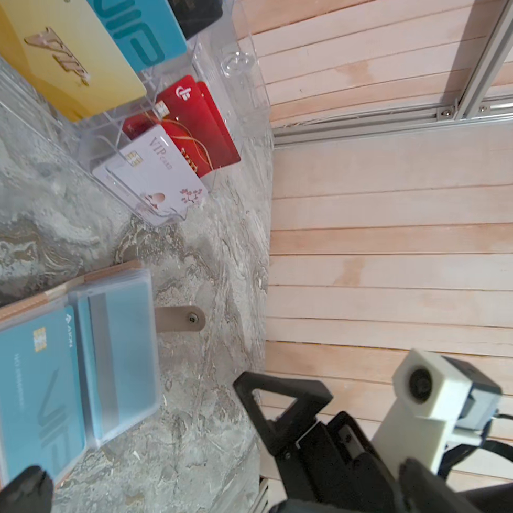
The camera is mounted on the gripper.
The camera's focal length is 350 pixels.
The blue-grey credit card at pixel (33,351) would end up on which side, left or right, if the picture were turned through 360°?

Left.

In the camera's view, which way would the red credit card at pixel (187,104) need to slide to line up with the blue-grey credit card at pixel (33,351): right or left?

Left.

